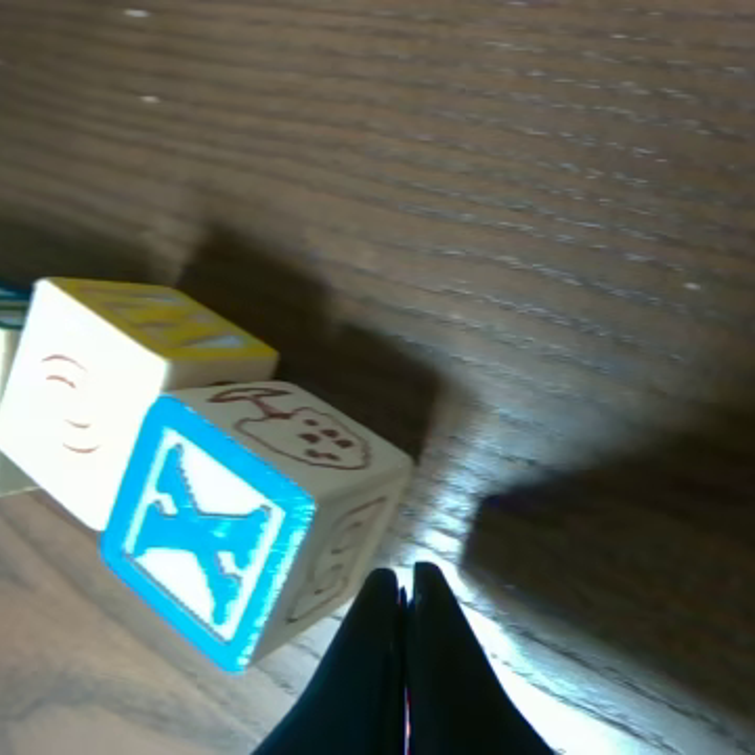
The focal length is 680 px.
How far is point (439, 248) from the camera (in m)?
0.108
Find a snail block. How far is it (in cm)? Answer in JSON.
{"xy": [261, 491], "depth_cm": 8.6}
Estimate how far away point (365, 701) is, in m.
0.061
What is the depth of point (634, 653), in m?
0.097
